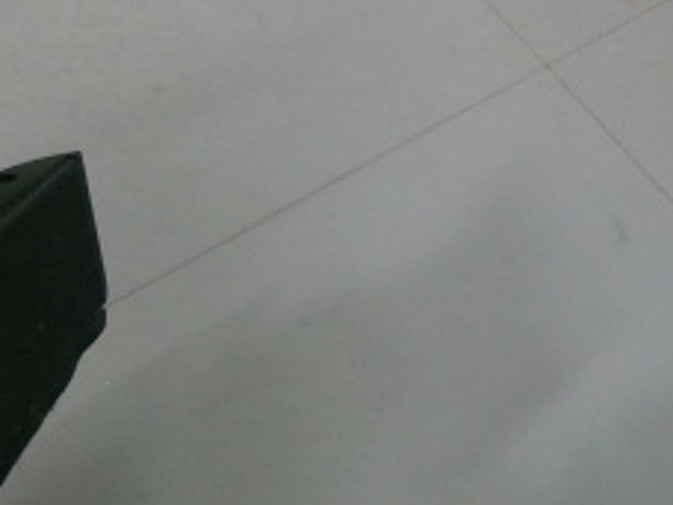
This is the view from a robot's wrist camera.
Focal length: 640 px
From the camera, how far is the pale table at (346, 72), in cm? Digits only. 16.3
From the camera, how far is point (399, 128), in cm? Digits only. 15.8
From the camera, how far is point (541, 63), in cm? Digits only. 17.3
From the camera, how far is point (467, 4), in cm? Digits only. 17.8
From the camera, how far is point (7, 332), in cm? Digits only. 6.9
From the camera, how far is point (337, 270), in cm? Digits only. 14.1
